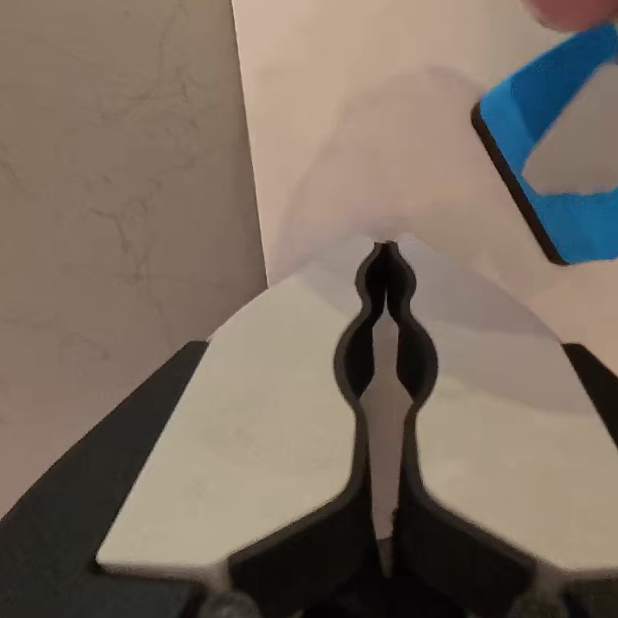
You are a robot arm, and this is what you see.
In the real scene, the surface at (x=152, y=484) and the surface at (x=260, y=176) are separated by 86 mm, point to point.
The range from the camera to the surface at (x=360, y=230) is 146 mm.
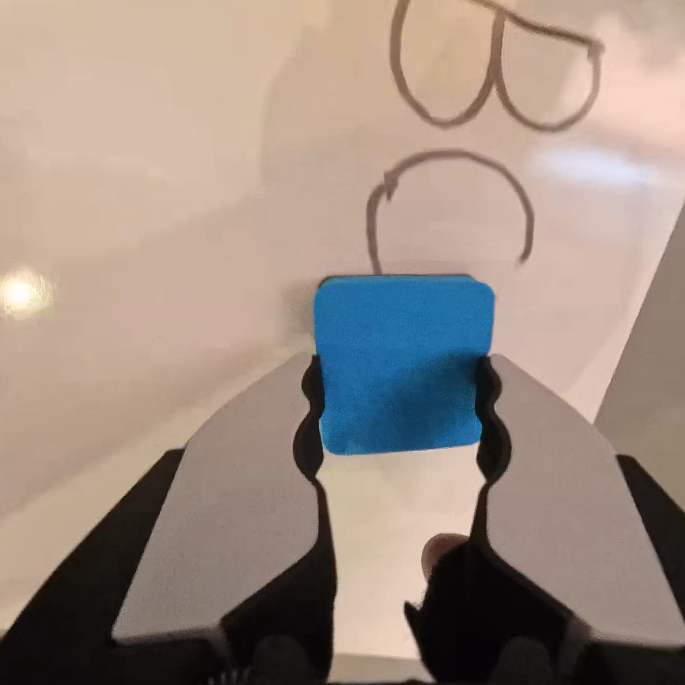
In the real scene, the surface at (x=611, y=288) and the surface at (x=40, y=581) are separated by 225 mm, point to point.
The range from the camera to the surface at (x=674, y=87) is 134 mm.
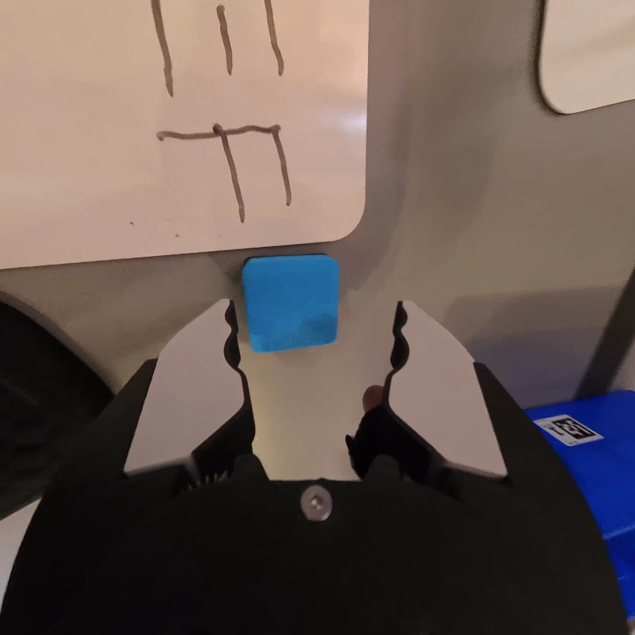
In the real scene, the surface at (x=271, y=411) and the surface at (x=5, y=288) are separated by 154 mm, point to point.
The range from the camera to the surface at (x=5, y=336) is 124 mm.
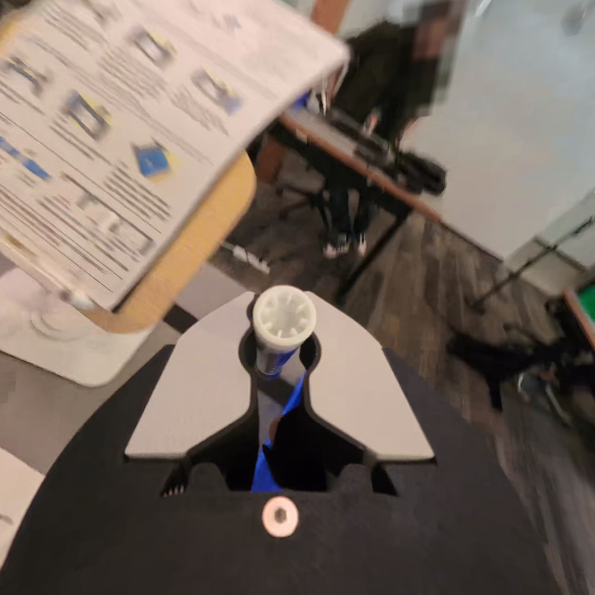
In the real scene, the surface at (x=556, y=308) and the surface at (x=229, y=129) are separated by 2567 mm, point to point.
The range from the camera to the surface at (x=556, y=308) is 2093 mm.
